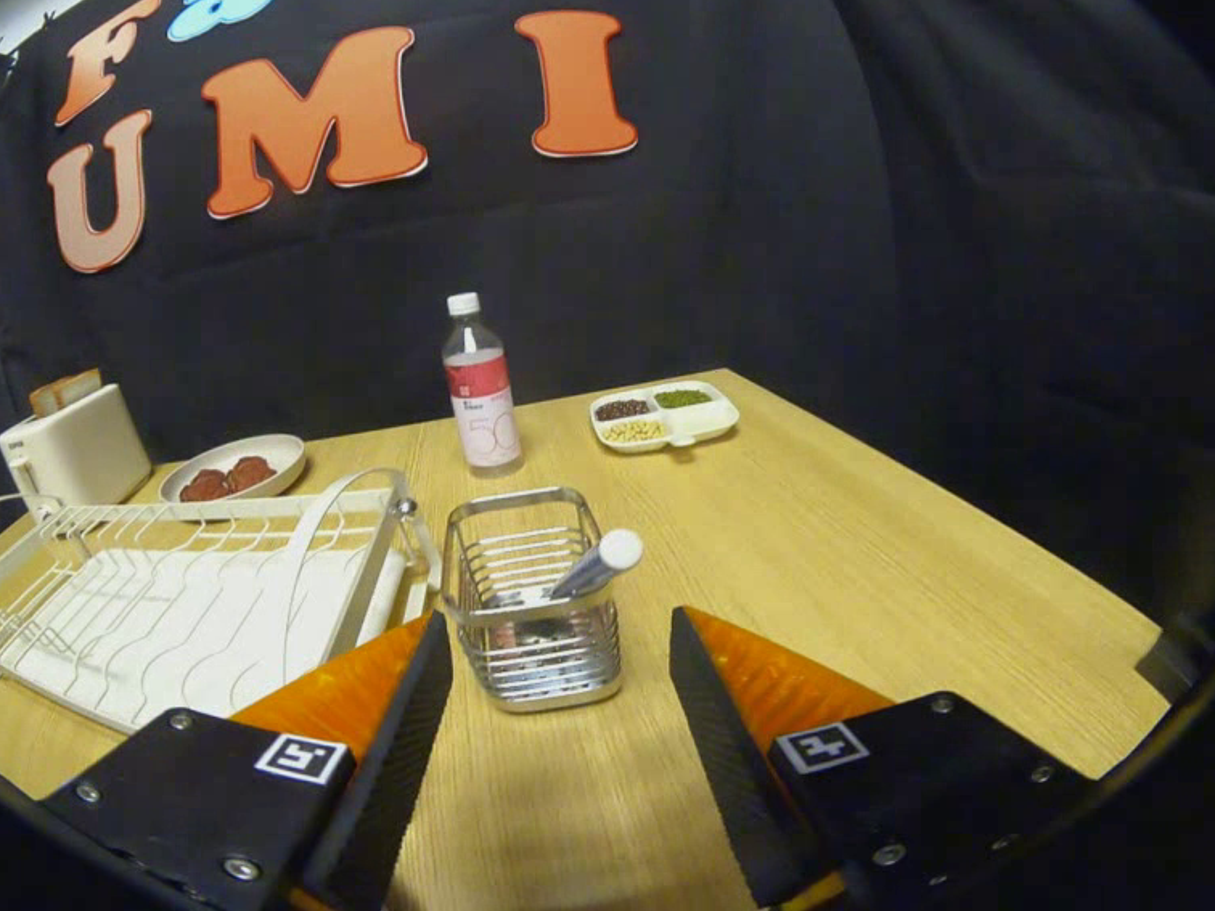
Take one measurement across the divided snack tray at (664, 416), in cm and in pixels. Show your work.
Actual size ≈ 15.1 cm
Edge pixels: (592, 425), (736, 407)
Apparent size = √((736 - 592)² + (425 - 407)²) = 145 px
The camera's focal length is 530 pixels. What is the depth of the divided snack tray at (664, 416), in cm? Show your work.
Distance = focal length × actual size / apparent size = 530 × 15.1 / 145 = 55.2 cm
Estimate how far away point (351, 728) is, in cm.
8.2
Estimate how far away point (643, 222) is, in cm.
69.3
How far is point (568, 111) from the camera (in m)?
0.629
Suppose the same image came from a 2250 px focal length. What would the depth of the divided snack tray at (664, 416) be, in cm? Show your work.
Distance = focal length × actual size / apparent size = 2250 × 15.1 / 145 = 234.3 cm
